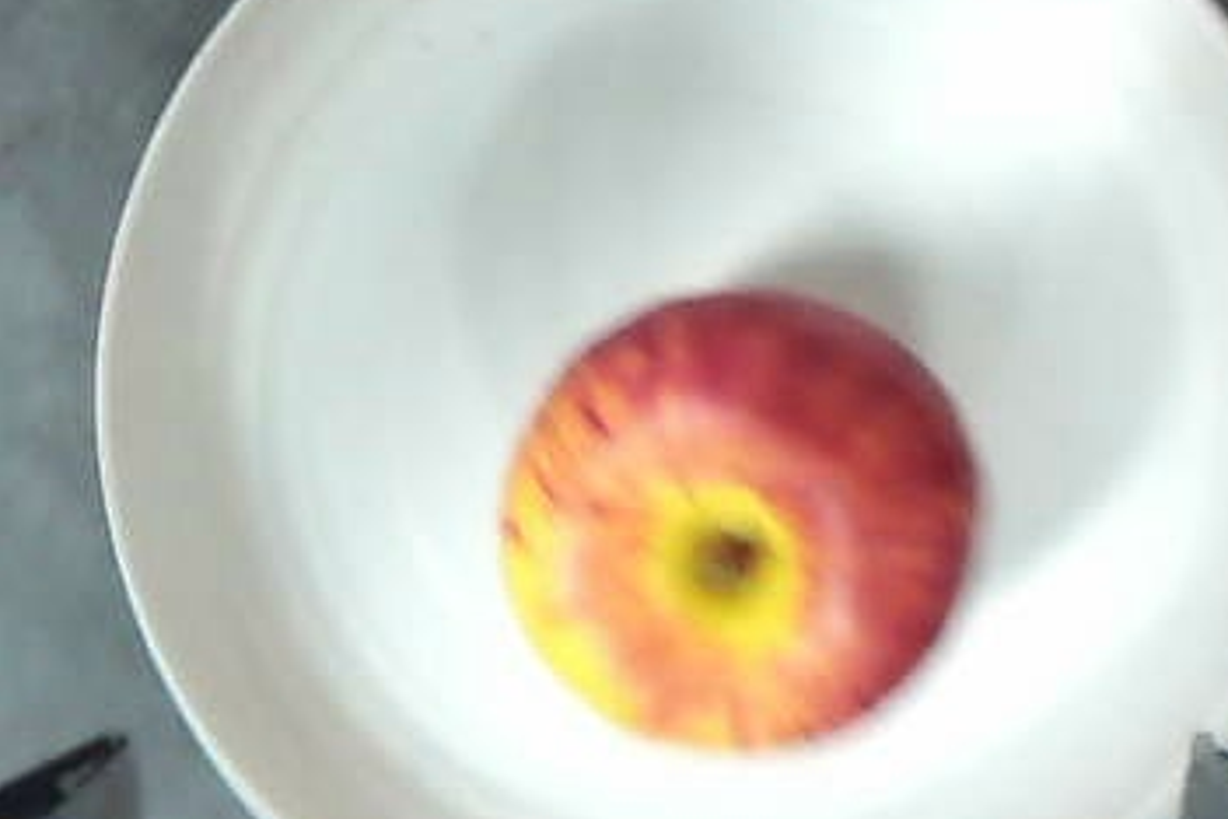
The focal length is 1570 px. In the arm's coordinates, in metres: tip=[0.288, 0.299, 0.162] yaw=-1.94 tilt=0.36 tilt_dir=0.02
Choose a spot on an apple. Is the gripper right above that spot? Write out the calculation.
Apple: pixel (739, 498)
Spot straight below the gripper: (772, 640)
Gap right in the image ≈ -0.004 m
Gap up in the image ≈ 0.020 m
Image right, in the arm's axes = (cos(yaw), sin(yaw)) = (cos(-1.94), sin(-1.94)) = (-0.361, -0.933)
Image up, in the arm's axes = (-sin(yaw), cos(yaw)) = (0.933, -0.361)
Move = gap right × image right + gap up × image up = -0.004 × (-0.361, -0.933) + 0.020 × (0.933, -0.361) = (0.020, -0.003) m
Target = tip + move = (0.288, 0.299) + (0.020, -0.003) = (0.308, 0.296) m
Length of the move = √(0.020² + (-0.003)²) = 0.02022 m
Lined up (within 0.02 m)? 0.02022 ≥ 0.02, so no
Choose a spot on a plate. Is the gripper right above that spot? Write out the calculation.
Plate: pixel (652, 40)
Spot straight below the gripper: (772, 640)
Gap right in the image ≈ -0.027 m
Gap up in the image ≈ 0.095 m
Image right, in the arm's axes = (cos(yaw), sin(yaw)) = (cos(-1.94), sin(-1.94)) = (-0.361, -0.933)
Image up, in the arm's axes = (-sin(yaw), cos(yaw)) = (0.933, -0.361)
Move = gap right × image right + gap up × image up = -0.027 × (-0.361, -0.933) + 0.095 × (0.933, -0.361) = (0.098, -0.009) m
Target = tip + move = (0.288, 0.299) + (0.098, -0.009) = (0.386, 0.290) m
Length of the move = √(0.098² + (-0.009)²) = 0.098 m
Lined up (within 0.02 m)? 0.098 ≥ 0.02, so no
